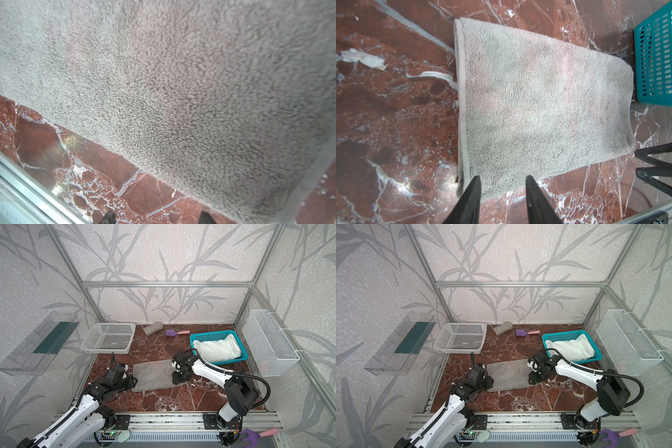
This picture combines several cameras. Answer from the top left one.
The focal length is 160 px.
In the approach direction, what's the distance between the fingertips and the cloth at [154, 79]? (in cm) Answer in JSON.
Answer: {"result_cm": 5.8}
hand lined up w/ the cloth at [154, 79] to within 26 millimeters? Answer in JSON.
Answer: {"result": false}
